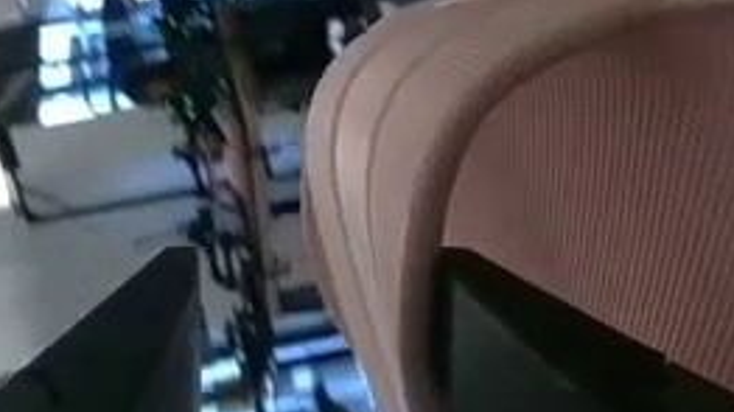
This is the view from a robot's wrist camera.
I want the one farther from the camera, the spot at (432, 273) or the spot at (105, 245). spot at (105, 245)
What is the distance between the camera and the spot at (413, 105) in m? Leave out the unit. 0.11
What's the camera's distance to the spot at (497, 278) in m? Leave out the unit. 0.10
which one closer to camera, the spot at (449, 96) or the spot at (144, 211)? spot at (449, 96)
